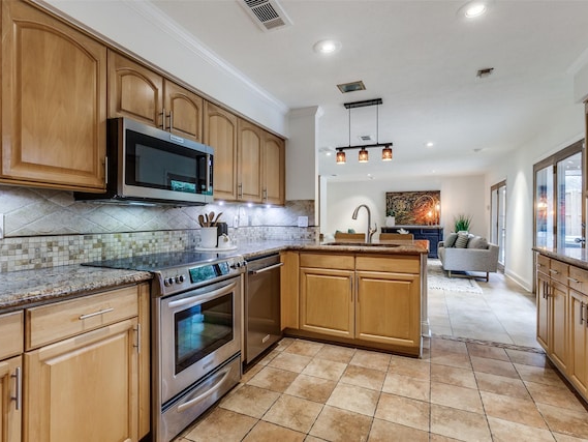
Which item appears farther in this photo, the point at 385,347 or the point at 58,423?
the point at 385,347

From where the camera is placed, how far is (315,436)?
5.55ft

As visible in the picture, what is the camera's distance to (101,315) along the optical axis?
132 cm

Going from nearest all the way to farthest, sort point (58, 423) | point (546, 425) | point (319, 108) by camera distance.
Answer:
1. point (58, 423)
2. point (546, 425)
3. point (319, 108)

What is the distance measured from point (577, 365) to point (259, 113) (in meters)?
3.09

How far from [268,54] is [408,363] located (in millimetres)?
2676

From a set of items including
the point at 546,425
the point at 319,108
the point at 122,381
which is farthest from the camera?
the point at 319,108

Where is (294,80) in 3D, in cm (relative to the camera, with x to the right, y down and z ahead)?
(0, -128, 291)

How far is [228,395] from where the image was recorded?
2.07m

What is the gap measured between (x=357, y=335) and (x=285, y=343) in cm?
67

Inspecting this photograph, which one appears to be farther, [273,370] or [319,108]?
[319,108]

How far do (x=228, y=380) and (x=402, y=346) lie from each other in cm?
148

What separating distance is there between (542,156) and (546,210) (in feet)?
2.51

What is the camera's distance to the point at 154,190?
1.88 meters

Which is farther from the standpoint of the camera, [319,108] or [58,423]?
[319,108]

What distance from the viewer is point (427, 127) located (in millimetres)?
4416

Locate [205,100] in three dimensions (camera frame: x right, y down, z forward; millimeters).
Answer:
(-699, -939, 2467)

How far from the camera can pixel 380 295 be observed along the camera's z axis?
8.97 ft

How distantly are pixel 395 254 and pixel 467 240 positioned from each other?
4.27m

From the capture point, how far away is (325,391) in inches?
83.7

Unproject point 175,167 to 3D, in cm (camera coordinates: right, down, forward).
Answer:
(-78, -35, 204)

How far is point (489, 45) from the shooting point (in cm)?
232

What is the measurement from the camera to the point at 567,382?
225cm
